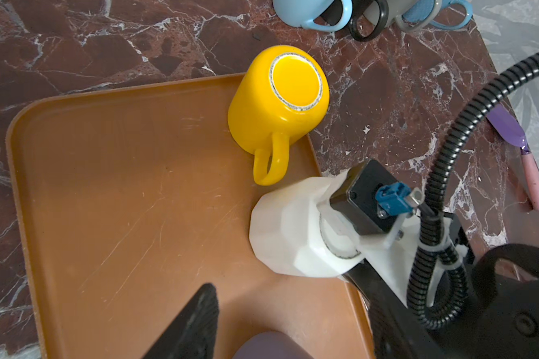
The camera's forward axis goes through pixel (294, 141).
1. What is the 3D position of the yellow mug relative to the camera, given as x, y, z in m with axes x right, y up, z backward?
[-0.014, 0.027, -0.228]
2. Output the position of the thick loop handle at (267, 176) minus the position of the fingertips, along camera axes x right, y up, z backward, in m.
[-0.024, 0.022, -0.157]
